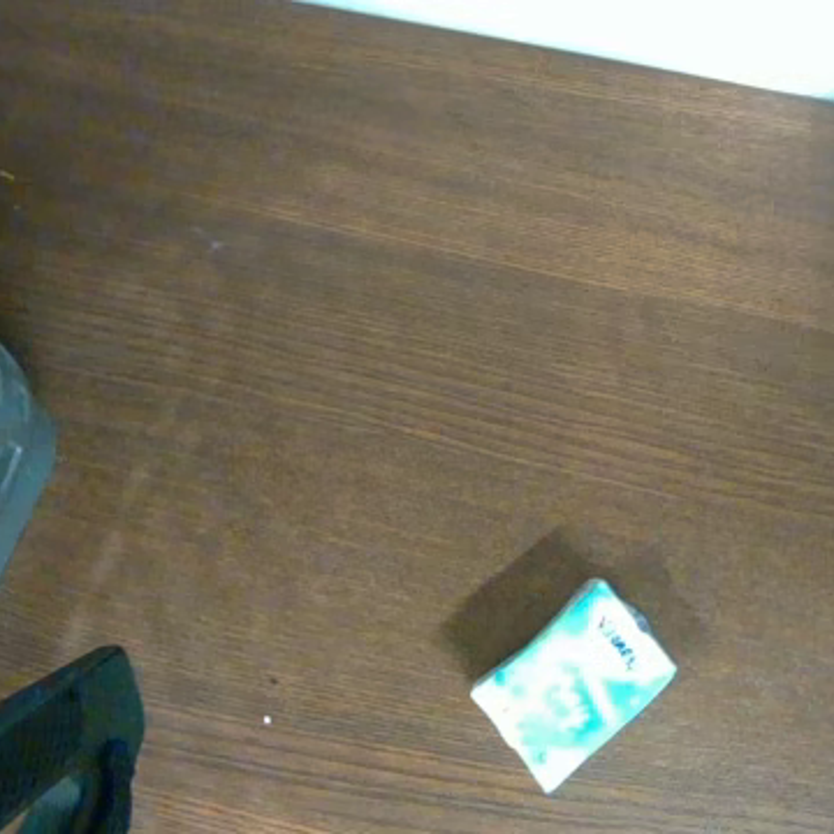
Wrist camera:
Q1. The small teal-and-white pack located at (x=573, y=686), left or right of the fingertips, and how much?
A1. From here, 2.4 centimetres right.

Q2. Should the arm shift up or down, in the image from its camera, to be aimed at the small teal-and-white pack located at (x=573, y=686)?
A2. Down.

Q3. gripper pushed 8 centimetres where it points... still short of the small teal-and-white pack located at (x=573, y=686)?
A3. yep

